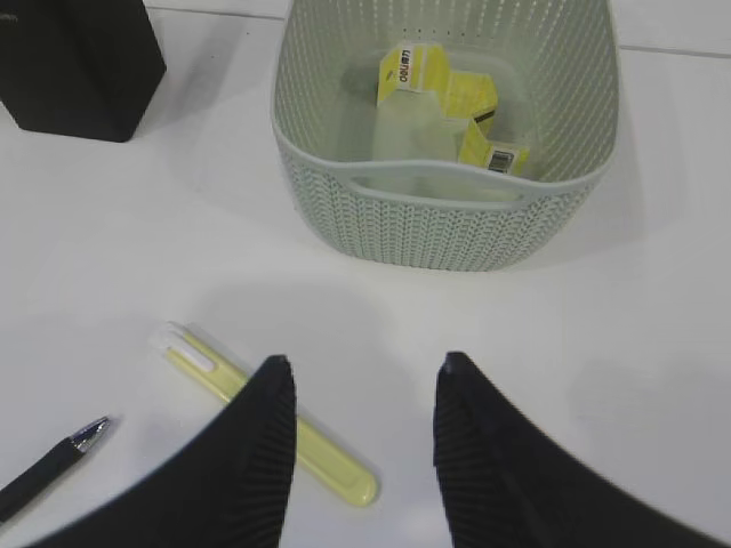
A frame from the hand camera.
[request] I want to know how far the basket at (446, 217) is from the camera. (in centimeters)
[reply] 24.3cm
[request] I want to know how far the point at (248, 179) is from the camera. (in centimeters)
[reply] 34.0cm
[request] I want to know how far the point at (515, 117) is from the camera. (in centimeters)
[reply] 36.5cm
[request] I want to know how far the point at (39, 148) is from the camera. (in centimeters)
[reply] 35.3cm
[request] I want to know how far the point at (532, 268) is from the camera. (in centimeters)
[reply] 30.7cm
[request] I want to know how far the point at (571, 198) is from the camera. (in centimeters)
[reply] 23.0cm
